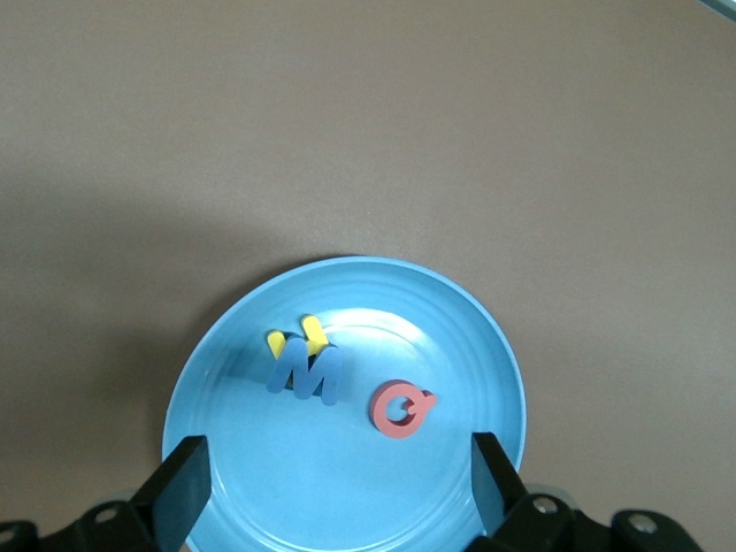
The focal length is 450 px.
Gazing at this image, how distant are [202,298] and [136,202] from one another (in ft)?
0.192

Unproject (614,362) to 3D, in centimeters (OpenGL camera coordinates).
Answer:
(16.7, -5.8, -30.2)

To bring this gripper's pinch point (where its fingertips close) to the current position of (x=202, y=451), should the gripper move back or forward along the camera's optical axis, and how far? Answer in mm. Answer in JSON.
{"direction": "back", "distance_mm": 20}

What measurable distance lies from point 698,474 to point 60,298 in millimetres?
433

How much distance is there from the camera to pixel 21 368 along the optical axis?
21.6 centimetres

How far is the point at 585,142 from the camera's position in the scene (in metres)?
0.286

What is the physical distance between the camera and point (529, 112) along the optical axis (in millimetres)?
275

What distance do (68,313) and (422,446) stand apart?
0.205 metres

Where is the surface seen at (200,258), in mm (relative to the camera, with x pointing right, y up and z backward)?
(-90, 10, -234)

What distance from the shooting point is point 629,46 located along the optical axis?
0.289 metres

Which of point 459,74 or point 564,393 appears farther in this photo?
point 564,393

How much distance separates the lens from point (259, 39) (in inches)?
9.18

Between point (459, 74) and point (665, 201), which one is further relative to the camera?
point (665, 201)

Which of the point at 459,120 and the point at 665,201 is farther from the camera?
the point at 665,201

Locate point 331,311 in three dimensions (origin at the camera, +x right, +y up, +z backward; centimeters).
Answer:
(-2.2, -1.8, -24.7)

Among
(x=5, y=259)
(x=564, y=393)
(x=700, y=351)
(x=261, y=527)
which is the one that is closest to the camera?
(x=5, y=259)

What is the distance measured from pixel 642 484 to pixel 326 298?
26.7cm

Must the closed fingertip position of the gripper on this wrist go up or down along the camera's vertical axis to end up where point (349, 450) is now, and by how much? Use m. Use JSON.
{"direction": "down", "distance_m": 0.039}

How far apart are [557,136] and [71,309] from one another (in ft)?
0.965

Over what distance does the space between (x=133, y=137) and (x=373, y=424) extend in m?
0.200

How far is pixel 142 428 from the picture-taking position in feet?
0.760

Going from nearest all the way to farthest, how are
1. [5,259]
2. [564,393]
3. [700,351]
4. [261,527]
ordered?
[5,259] → [261,527] → [564,393] → [700,351]

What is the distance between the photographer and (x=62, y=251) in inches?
8.57

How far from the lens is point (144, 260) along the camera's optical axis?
227mm

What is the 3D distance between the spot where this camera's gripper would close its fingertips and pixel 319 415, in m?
0.090

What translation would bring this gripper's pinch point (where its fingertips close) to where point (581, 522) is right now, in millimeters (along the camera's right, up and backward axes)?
(60, 3, 62)

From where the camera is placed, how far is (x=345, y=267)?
0.233 m
